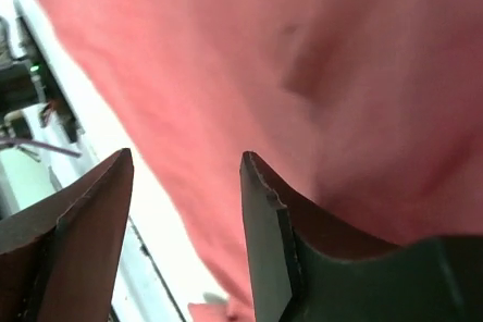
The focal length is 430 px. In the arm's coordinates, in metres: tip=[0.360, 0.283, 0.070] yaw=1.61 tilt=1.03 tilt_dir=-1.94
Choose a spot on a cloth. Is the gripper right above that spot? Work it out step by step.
Cloth: pixel (329, 9)
Spot straight below the gripper: (282, 122)
Error right in the picture ~ 0.018 m
Error up in the picture ~ 0.051 m
Picture right, in the arm's axes = (cos(yaw), sin(yaw)) = (cos(1.61), sin(1.61)) = (-0.039, 0.999)
Picture up, in the arm's axes = (-sin(yaw), cos(yaw)) = (-0.999, -0.039)
Move = error right * picture right + error up * picture up = 0.018 * (-0.039, 0.999) + 0.051 * (-0.999, -0.039) = (-0.052, 0.016) m
Goal = tip + move = (0.360, 0.283) + (-0.052, 0.016) = (0.308, 0.299) m
Length of the move = sqrt((-0.052)**2 + 0.016**2) = 0.054 m
Lined up (within 0.02 m)? 0.054 >= 0.02, so no
